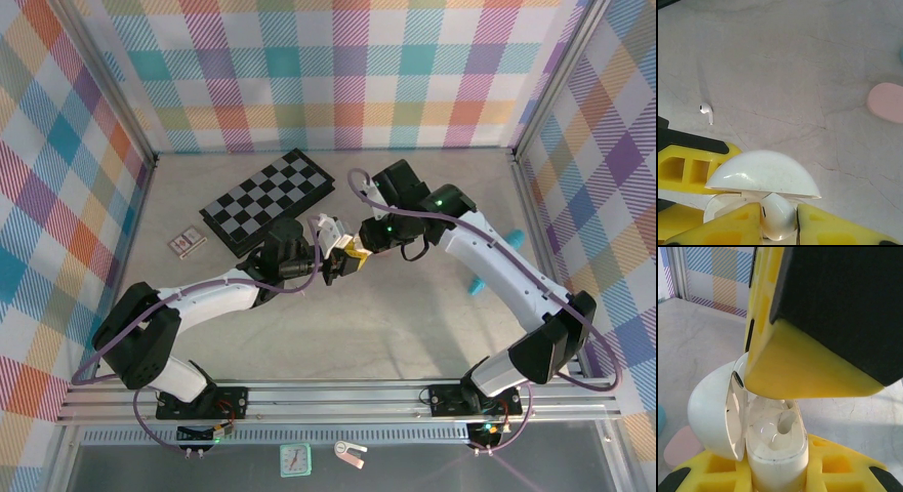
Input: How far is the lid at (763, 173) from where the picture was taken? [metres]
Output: Depth: 0.091 m.
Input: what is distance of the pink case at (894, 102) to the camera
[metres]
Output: Roughly 0.278 m.
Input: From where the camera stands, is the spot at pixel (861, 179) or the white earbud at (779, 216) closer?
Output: The white earbud at (779, 216) is closest.
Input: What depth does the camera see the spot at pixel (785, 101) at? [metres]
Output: Estimated at 0.327 m.
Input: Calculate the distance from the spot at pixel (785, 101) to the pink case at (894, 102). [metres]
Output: roughly 0.133 m
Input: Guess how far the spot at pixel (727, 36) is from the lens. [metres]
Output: Estimated at 0.349 m.
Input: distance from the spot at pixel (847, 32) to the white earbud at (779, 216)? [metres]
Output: About 0.289 m, straight-line.
